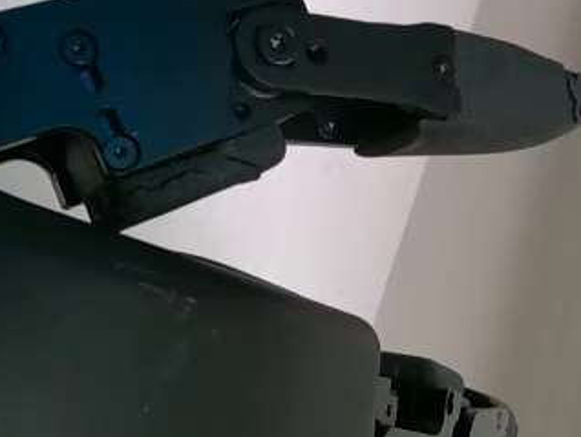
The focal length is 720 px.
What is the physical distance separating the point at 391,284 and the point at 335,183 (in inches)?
14.62

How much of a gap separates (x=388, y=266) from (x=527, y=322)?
37.3 cm

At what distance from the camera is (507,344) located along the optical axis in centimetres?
105.1

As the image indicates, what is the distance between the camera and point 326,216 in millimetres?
577

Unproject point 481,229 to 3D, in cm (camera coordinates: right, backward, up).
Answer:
(29.2, -108.9, -1.6)

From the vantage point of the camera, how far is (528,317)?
3.474 ft

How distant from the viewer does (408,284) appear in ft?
3.216

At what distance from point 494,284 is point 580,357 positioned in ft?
0.512

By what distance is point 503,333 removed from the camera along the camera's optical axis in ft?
3.472

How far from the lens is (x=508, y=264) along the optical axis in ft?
3.571

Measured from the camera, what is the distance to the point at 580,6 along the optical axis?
1.200m

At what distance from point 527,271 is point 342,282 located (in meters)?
0.528

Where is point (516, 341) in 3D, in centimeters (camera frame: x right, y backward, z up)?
(32.9, -105.0, -17.6)

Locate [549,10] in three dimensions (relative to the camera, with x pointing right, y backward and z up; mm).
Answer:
(456, -1211, 366)

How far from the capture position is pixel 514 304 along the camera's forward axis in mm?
1070

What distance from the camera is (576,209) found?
109.3 cm

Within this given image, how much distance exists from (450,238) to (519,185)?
6.30 inches

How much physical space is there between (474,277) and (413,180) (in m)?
0.329
